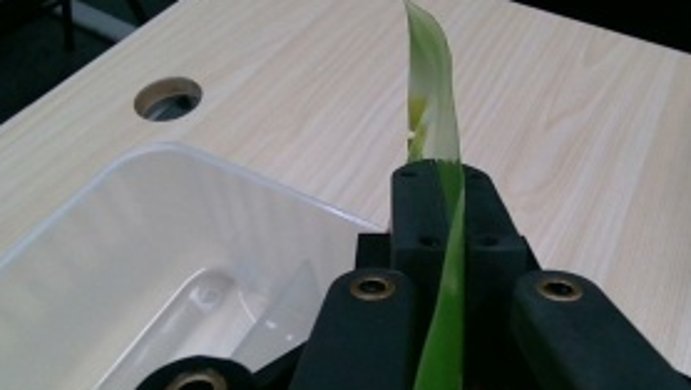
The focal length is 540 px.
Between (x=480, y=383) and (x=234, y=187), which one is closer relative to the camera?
(x=480, y=383)

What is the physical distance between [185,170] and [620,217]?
0.258m

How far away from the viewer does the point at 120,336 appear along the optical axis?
0.942ft

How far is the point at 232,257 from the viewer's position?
0.307 metres

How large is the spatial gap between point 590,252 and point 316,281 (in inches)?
6.60

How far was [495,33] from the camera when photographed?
0.455 metres

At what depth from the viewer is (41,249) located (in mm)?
231

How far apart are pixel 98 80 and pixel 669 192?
0.428 metres

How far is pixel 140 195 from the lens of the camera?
10.41 inches

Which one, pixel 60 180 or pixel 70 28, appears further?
pixel 70 28

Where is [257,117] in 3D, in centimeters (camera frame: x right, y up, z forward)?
(-6.3, 5.6, 40.3)

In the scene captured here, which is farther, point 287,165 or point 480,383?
point 287,165

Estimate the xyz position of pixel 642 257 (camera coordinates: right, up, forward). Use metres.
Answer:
(0.178, -0.037, 0.306)

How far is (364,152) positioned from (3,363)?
0.756 feet

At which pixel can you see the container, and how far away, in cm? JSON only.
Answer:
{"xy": [60, 269], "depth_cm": 24.3}

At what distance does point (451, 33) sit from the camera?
459 millimetres

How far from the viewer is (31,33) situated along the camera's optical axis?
160.8 cm

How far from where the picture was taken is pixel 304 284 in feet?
0.849
